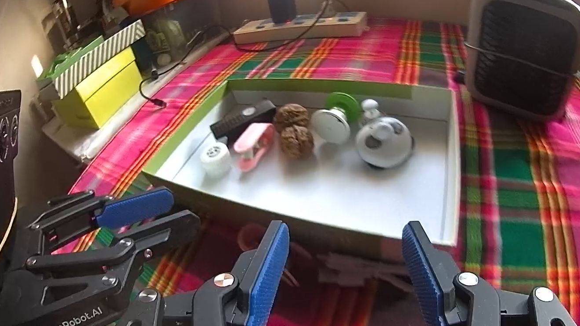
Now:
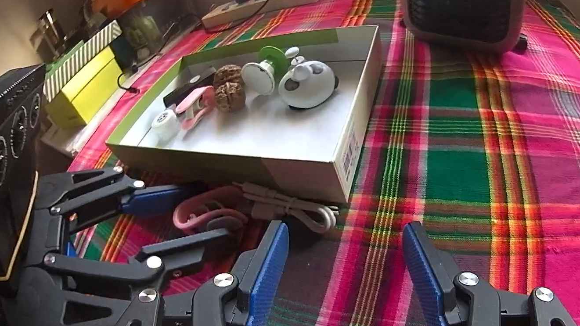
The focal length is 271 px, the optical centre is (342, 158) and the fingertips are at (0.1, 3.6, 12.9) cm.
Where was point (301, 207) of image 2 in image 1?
[392, 271]
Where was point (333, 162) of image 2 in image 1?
[447, 243]
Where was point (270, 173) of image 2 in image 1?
[380, 248]
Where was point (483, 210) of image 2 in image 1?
[541, 274]
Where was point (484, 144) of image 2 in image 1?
[540, 216]
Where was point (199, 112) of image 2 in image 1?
[258, 152]
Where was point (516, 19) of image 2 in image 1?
[566, 96]
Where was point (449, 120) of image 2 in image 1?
[514, 192]
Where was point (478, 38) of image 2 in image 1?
[532, 110]
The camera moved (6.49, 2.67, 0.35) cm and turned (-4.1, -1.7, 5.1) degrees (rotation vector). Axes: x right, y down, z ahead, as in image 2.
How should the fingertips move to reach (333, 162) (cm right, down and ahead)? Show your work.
In image 1: (447, 243)
Lens distortion: too large to triangulate
Depth ~ 11.7 cm
Right of the camera = (x - centre x) * depth / focal length = (333 - 342) * 11.7 / 271 = -0.4 cm
Down from the camera = (y - centre y) * depth / focal length = (162 - 158) * 11.7 / 271 = 0.2 cm
Offset = (right, down, depth) - fingertips = (-0.4, 0.2, 11.7) - (0.1, 3.6, 12.9) = (-0.5, -3.4, -1.2) cm
Is that point where the fingertips would close? no
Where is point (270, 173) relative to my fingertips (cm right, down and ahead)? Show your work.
In image 1: (380, 248)
Lens distortion: small
Corrected for the turn = (380, 248) rotated by (4.1, 1.7, -5.1) degrees = (394, 223)
Shift in x = 394 - 270 = 124 px
Pixels from centre = 394 - 342 = 52 px
Depth = (focal length * move right - pixels from centre * move ahead) / shift = (271 * 6.49 - 52 * 0.35) / 124 = (1758.79 - 18.2) / 124 = 1740.59 / 124 = 14.0 cm
Right of the camera = (x - centre x) * depth / focal length = (270 - 342) * 14.0 / 271 = -3.7 cm
Down from the camera = (y - centre y) * depth / focal length = (173 - 158) * 14.0 / 271 = 0.8 cm
Offset = (right, down, depth) - fingertips = (-3.7, 0.8, 14.0) - (0.1, 3.6, 12.9) = (-3.8, -2.8, 1.1) cm
Is that point where the fingertips would close? no
